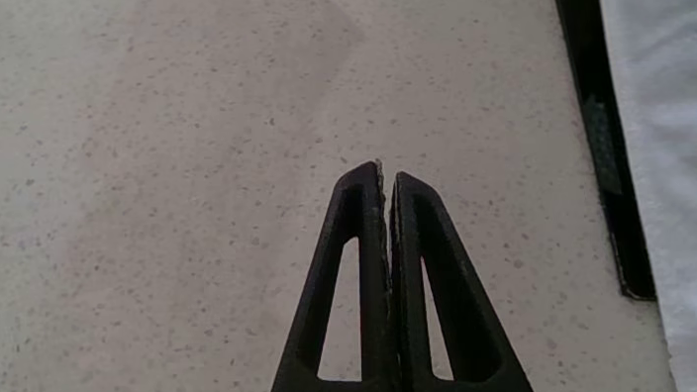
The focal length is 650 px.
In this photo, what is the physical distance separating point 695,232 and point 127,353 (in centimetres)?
28.8

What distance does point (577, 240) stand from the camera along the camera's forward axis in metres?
0.336

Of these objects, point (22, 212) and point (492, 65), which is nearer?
point (22, 212)

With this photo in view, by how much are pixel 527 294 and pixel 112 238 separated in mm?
215

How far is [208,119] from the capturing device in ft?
1.245

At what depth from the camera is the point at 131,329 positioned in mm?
308

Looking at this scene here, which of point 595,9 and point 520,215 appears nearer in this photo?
point 520,215

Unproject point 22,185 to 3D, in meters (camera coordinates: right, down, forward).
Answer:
(-0.184, -0.006, 0.353)

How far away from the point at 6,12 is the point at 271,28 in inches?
7.28

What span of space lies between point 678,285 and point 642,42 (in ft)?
0.537

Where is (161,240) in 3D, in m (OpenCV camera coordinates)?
(-0.099, 0.023, 0.335)

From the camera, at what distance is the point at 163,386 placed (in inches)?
11.53

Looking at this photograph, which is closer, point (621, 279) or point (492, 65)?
point (621, 279)

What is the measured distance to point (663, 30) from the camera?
40.7 cm

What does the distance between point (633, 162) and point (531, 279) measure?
92 mm

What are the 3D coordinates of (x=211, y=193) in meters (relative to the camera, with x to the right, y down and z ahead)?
(-0.076, -0.001, 0.351)

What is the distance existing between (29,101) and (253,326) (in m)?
0.208

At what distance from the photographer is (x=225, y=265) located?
12.84 inches

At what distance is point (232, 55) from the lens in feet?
1.341

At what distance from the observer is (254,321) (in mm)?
310

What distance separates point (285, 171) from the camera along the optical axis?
35.9 centimetres
